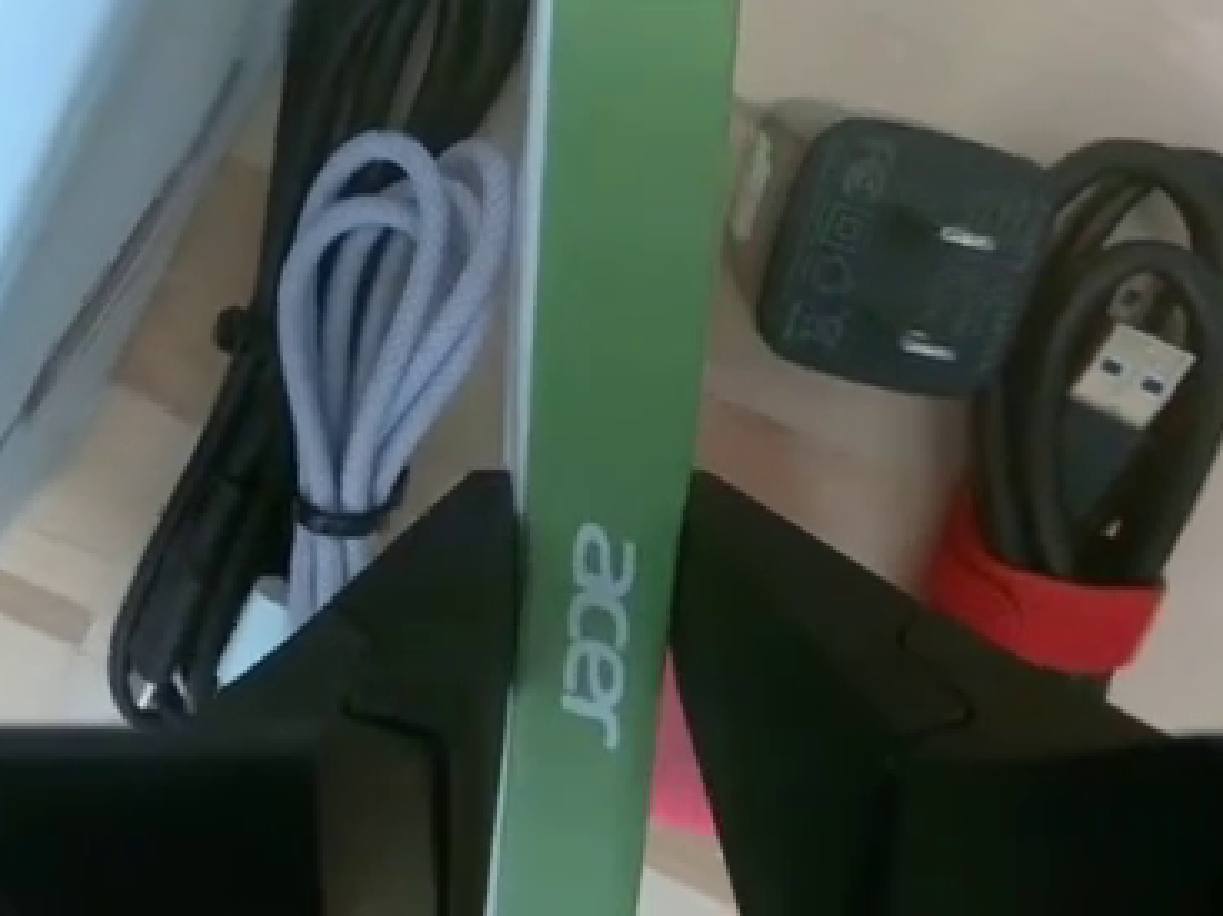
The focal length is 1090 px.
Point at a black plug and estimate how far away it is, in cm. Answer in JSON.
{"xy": [894, 218], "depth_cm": 13.0}
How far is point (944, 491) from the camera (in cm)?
18.2
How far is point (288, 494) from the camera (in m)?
0.17
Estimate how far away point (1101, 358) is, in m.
0.15
